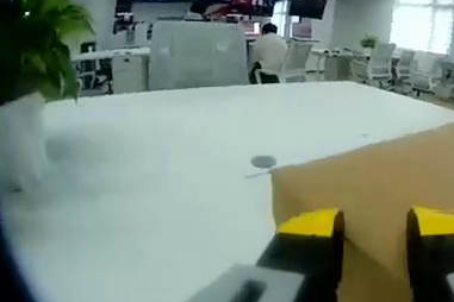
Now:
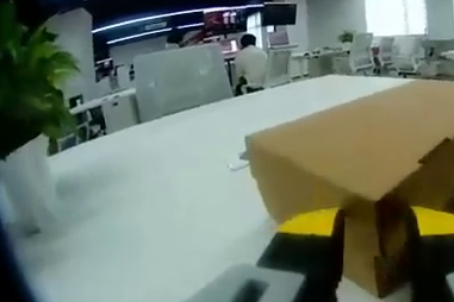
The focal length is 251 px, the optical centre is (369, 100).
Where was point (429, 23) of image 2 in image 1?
[453, 45]
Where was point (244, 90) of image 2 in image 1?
[258, 76]
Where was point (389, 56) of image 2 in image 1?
[406, 70]
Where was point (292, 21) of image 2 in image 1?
[318, 16]
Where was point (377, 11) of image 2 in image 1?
[403, 22]
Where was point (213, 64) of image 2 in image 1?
[233, 43]
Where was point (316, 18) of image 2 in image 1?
[342, 17]
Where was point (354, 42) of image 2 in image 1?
[376, 49]
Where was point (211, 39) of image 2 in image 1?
[235, 16]
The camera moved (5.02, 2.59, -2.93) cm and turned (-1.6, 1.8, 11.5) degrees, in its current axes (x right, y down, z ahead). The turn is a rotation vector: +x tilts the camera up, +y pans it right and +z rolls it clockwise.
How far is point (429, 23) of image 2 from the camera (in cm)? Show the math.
In image 1: (453, 45)
Lens distortion: too large to triangulate
Estimated depth ≈ 469.5 cm
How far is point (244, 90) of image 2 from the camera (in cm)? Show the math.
In image 1: (258, 76)
Lens distortion: too large to triangulate
Estimated depth ≈ 251.8 cm
